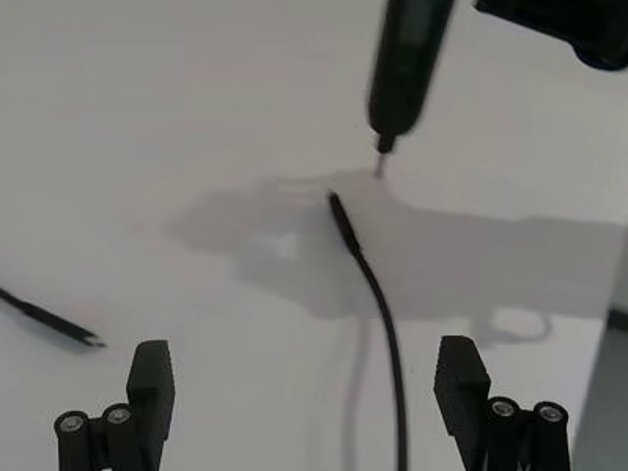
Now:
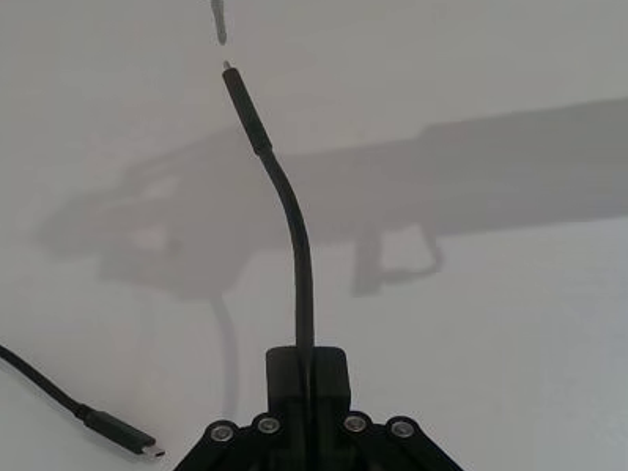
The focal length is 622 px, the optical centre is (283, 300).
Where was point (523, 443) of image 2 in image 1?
[410, 434]
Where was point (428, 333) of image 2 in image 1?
[346, 335]
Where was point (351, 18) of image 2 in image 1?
[319, 69]
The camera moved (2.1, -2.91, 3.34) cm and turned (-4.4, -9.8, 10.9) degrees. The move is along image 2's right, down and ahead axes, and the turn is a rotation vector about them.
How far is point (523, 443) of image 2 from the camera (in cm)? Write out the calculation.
In image 1: (410, 434)
Lens distortion: small
With the camera's turn undone = (410, 434) rotated by (4.4, 9.8, -10.9) degrees = (543, 353)
Parallax in y = 353 - 443 = -90 px
Pixels from centre = 353 - 300 = 53 px
Depth = (focal length × move down - pixels from centre × move ahead) / parallax = (622 × (-2.91) - 53 × 3.34) / (-90) = (-1810.02 - 177.02) / (-90) = -1987.04 / (-90) = 22.1 cm
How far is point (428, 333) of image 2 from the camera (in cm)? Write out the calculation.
In image 1: (346, 335)
Lens distortion: small
With the camera's turn undone = (346, 335) rotated by (4.4, 9.8, -10.9) degrees = (457, 264)
Parallax in y = 264 - 333 = -69 px
Pixels from centre = 264 - 300 = -36 px
Depth = (focal length × move down - pixels from centre × move ahead) / parallax = (622 × (-2.91) - (-36) × 3.34) / (-69) = (-1810.02 - (-120.24)) / (-69) = -1689.78 / (-69) = 24.5 cm
